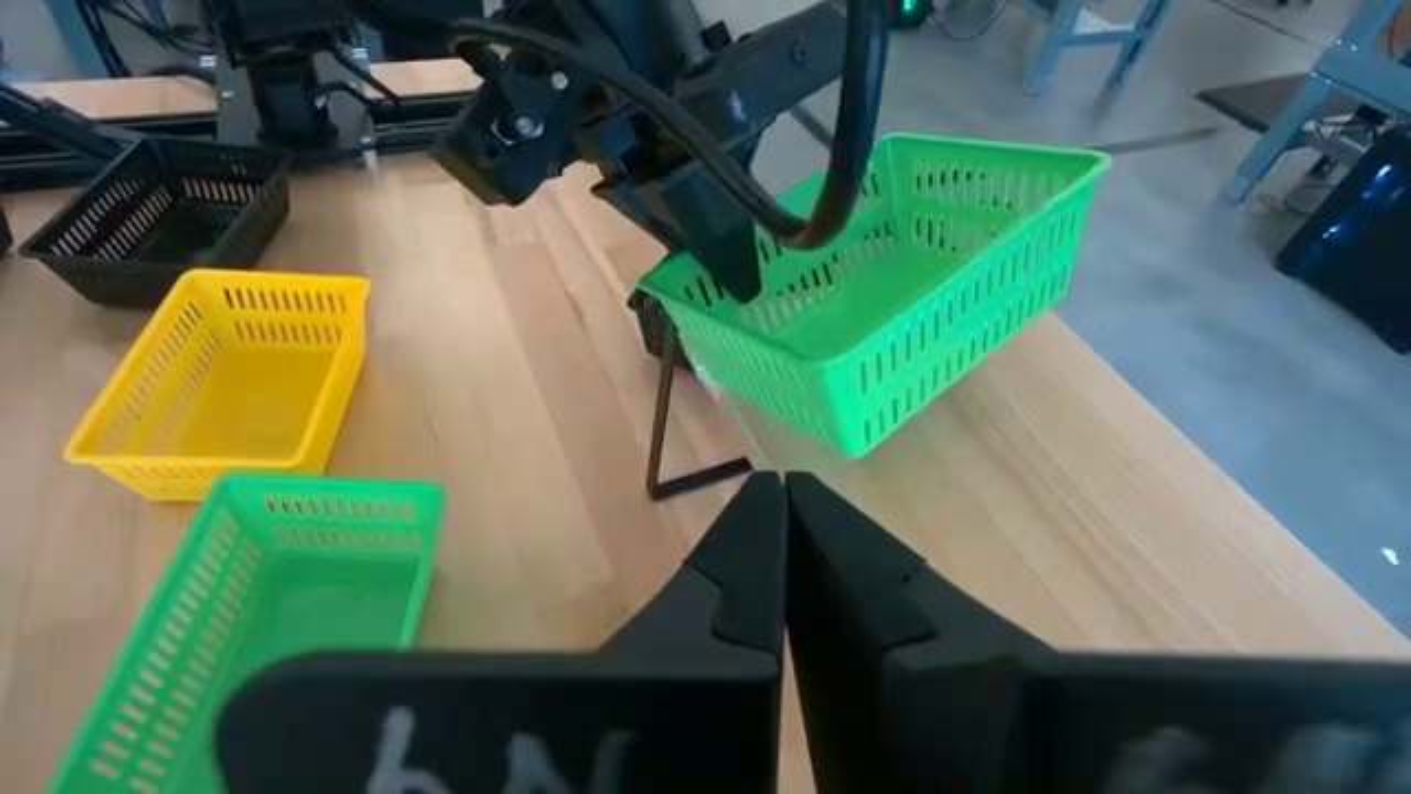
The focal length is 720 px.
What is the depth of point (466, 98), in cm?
73.2
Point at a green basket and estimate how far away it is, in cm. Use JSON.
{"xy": [1006, 197], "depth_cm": 32.7}
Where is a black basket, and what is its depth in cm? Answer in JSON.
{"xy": [179, 210], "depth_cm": 58.1}
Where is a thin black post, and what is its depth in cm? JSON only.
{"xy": [717, 470], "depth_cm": 46.7}
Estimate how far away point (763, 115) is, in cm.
25.4
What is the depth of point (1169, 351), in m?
1.697
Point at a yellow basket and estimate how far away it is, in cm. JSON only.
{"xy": [223, 400], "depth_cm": 45.8}
